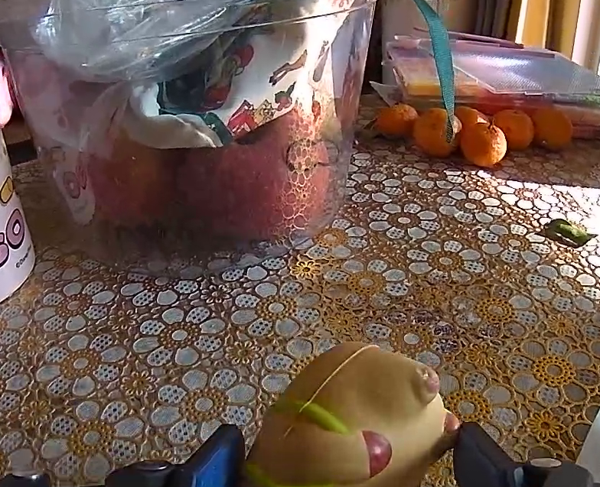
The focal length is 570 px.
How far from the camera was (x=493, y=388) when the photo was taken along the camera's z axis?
229 mm

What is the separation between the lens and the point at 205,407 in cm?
22.8

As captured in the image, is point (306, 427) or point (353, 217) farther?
point (353, 217)

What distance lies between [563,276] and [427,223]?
89 mm

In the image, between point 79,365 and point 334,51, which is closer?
point 79,365

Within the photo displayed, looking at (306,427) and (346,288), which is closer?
(306,427)

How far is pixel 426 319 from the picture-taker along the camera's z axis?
26.8 centimetres

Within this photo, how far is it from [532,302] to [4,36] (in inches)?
11.72

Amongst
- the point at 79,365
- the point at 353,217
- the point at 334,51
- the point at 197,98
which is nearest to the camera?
the point at 79,365

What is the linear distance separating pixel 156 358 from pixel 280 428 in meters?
0.140

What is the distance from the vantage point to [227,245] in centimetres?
31.9

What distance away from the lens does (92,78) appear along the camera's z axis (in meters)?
0.256

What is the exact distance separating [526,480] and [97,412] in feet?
0.610

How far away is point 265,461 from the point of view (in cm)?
12.1

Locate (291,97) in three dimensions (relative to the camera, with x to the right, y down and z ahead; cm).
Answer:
(-0.5, -7.7, 29.7)

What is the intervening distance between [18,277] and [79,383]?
0.095 metres

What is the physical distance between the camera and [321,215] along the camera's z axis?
0.333 metres

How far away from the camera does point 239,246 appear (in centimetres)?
32.0

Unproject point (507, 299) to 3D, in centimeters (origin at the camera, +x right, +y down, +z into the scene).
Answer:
(10.6, 2.8, 28.0)

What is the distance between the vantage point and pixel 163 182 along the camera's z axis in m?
0.293

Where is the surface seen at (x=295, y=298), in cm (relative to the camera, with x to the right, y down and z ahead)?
(-0.3, 2.7, 28.6)

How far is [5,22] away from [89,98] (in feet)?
0.197

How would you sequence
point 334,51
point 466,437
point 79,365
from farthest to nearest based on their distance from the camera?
point 334,51 > point 79,365 > point 466,437
